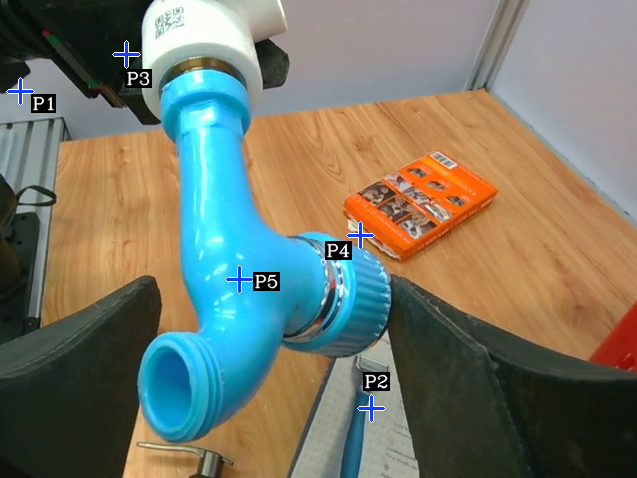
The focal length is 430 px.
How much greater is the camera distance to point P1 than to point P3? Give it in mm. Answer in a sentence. The additional distance from the camera to point P1, beyond point P3, is 390 millimetres.
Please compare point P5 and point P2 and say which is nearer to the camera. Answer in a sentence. Out of point P5 and point P2, closest to the camera is point P5.
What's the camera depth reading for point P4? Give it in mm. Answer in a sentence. Point P4 has a depth from the camera of 519 millimetres.
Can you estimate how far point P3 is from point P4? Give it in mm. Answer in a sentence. In the real scene, point P4 and point P3 are separated by 374 millimetres, point to point.
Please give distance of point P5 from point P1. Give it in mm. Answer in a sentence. The straight-line distance between point P5 and point P1 is 664 millimetres.
